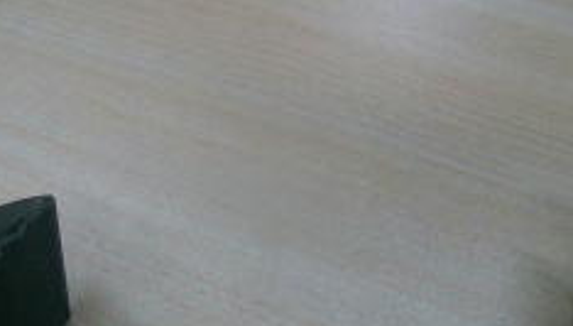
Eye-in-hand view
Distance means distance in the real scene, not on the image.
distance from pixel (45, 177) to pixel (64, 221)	12 mm.
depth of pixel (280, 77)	132 mm.
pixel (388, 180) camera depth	118 mm.
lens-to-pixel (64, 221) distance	111 mm.
